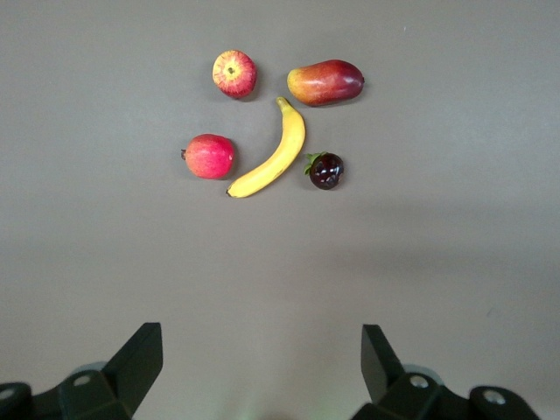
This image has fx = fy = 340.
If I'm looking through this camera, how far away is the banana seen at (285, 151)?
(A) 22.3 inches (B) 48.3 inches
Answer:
A
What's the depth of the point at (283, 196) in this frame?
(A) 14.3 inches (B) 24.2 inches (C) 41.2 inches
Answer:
B
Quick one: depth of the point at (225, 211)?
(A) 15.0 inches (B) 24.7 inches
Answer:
B
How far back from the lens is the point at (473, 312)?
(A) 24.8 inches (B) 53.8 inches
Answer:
A
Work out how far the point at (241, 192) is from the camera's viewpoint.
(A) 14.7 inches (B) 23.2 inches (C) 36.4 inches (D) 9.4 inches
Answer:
B
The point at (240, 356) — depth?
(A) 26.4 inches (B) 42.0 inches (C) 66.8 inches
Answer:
A
